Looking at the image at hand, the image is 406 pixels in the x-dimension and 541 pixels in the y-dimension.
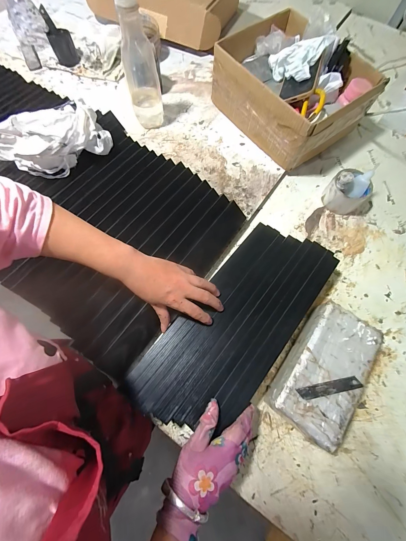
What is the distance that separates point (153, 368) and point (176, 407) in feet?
0.219

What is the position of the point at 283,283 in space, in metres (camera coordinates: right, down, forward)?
(0.150, 0.024, 0.419)

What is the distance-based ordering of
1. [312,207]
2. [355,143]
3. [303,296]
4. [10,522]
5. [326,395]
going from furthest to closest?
[355,143]
[312,207]
[303,296]
[326,395]
[10,522]

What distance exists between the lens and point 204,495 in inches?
10.72

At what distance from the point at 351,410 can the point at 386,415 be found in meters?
0.124

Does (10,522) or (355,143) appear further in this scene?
(355,143)

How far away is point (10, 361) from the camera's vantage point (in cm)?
19.3

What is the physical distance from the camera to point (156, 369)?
0.360 meters

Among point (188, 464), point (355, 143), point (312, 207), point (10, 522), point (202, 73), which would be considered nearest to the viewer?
point (10, 522)

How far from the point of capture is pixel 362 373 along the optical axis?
355mm

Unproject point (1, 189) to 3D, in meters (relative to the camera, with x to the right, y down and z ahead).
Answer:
(-0.233, -0.094, 0.261)

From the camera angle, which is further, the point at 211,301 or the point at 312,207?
the point at 312,207

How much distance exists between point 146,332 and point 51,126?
0.427 meters

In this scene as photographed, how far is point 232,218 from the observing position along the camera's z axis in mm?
478

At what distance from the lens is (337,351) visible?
36.5cm

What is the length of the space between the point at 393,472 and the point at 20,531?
51.0cm

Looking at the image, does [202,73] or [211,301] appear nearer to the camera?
[211,301]

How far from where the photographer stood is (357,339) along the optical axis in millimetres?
374

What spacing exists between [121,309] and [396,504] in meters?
0.537

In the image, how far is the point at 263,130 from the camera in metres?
0.539

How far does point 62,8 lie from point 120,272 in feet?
3.760

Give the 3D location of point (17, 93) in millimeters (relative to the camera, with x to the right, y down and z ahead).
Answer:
(-483, -461, 587)

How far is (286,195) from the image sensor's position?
55.5 centimetres
